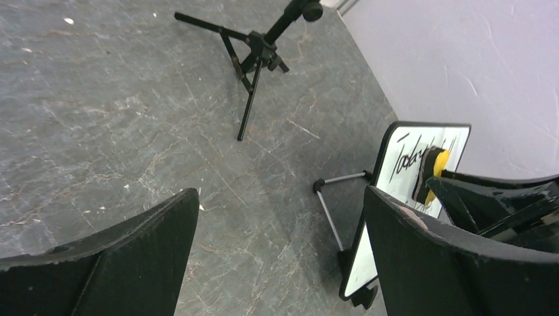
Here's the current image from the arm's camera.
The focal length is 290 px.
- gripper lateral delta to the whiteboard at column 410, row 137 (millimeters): right: 138
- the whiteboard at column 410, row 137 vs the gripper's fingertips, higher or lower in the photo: higher
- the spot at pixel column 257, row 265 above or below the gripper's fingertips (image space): below
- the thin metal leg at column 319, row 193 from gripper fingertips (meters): 0.260
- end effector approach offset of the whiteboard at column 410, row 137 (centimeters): 12.9
